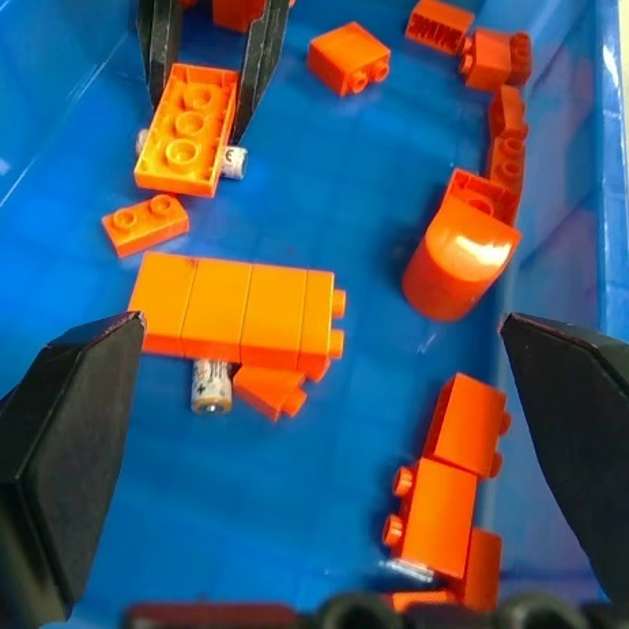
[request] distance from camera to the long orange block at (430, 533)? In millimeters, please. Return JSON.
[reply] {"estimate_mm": 154}
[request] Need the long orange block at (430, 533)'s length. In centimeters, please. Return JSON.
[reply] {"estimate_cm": 2.9}
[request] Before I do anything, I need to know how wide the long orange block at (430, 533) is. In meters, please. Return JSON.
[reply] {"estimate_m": 0.020}
